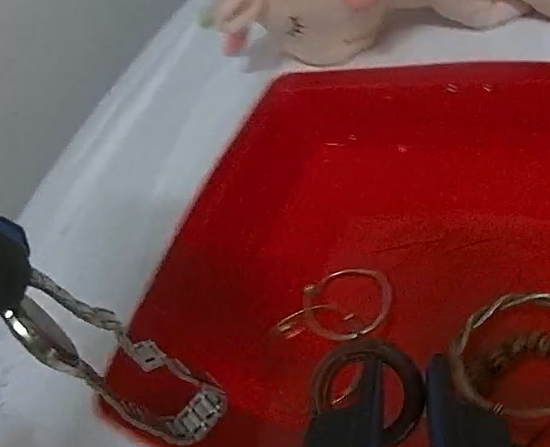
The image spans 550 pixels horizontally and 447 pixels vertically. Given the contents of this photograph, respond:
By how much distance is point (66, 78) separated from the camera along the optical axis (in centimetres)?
118.6

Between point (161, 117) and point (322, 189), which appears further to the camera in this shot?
point (161, 117)

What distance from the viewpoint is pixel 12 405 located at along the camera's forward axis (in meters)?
0.374

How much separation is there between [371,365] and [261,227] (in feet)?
0.713

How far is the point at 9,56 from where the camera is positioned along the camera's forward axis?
41.31 inches

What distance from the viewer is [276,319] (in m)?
0.290

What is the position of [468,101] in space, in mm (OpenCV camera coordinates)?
(107, -70, 268)

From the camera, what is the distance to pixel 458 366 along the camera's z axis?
8.28 inches

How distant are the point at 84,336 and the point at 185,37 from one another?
1.354 ft

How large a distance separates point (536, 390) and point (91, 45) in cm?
130.0

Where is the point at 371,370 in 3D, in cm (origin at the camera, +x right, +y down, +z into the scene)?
(2.1, 3.3, 11.1)

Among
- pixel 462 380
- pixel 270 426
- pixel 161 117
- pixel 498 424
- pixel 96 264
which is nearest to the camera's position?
pixel 498 424

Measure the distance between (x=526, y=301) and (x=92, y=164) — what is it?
0.456 m

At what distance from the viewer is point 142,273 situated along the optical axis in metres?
0.376

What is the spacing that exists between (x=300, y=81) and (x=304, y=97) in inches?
0.49

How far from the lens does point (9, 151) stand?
43.39 inches

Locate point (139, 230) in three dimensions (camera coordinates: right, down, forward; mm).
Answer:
(-112, 5, 409)

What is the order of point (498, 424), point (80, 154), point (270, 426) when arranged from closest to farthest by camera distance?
1. point (498, 424)
2. point (270, 426)
3. point (80, 154)

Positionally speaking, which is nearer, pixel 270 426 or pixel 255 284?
pixel 270 426

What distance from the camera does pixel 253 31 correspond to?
0.538 meters

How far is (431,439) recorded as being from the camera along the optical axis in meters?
0.090

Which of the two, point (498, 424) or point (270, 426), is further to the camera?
point (270, 426)

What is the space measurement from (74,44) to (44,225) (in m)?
0.847
